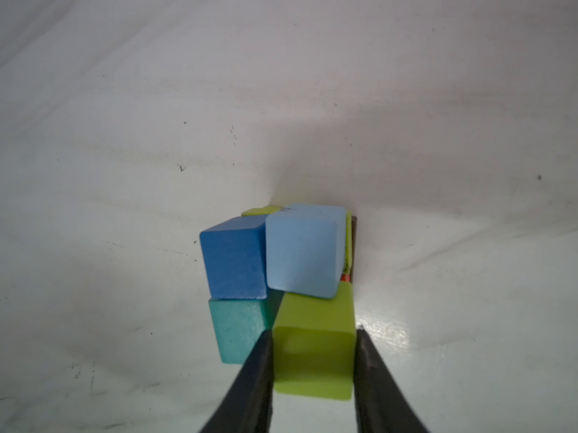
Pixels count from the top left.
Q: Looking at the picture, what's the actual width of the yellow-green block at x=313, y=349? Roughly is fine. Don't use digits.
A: twenty-nine millimetres
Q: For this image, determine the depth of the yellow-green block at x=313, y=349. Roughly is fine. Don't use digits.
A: eighty-five millimetres
